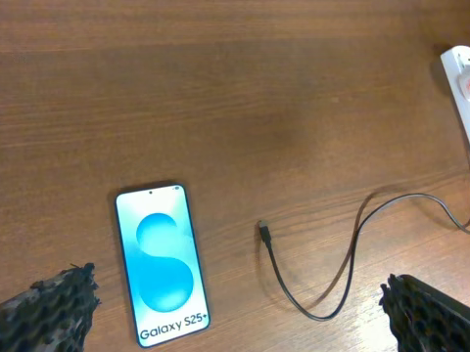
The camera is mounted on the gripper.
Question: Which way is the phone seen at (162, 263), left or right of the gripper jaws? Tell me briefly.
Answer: Left, judging by the image.

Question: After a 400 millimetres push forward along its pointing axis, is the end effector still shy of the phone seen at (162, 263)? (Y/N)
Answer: N.

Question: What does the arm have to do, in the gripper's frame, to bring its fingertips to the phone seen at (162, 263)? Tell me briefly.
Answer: You'd move 88 millimetres left, 156 millimetres down and 187 millimetres forward.

